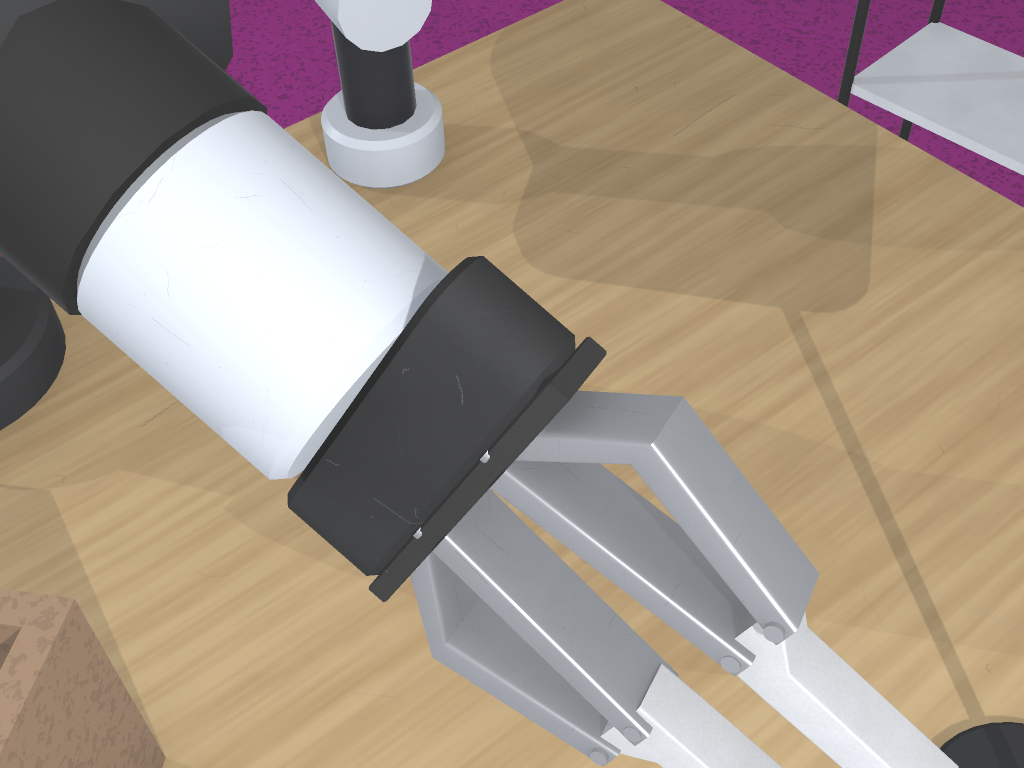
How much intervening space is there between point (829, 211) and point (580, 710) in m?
0.46

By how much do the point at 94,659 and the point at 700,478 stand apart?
9.82 inches

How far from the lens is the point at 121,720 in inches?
16.92

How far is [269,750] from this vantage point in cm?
47.5

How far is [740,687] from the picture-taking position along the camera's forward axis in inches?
19.17

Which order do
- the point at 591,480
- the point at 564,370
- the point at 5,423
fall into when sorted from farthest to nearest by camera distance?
the point at 5,423 → the point at 591,480 → the point at 564,370

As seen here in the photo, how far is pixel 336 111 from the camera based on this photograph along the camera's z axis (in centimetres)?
70.7

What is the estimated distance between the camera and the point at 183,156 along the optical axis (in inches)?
10.12

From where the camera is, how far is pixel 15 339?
586 mm

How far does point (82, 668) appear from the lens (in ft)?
1.30

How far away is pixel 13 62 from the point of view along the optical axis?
0.25m

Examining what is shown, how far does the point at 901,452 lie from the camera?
0.57 meters

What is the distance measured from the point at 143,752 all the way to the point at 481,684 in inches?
8.19

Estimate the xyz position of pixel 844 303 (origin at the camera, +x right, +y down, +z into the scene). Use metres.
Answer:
(0.179, -0.043, 0.635)

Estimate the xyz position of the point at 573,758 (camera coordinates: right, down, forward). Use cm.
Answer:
(2.4, 14.9, 46.9)

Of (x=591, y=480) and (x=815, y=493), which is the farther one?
(x=815, y=493)

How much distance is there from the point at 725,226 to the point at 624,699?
437mm

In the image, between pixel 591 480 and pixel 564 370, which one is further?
pixel 591 480

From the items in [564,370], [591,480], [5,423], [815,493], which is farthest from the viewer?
[5,423]

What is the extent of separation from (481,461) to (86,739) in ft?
0.72

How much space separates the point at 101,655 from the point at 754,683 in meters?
0.24

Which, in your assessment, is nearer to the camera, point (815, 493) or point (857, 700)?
point (857, 700)

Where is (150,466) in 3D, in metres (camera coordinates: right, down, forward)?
(-0.176, 0.040, 0.574)
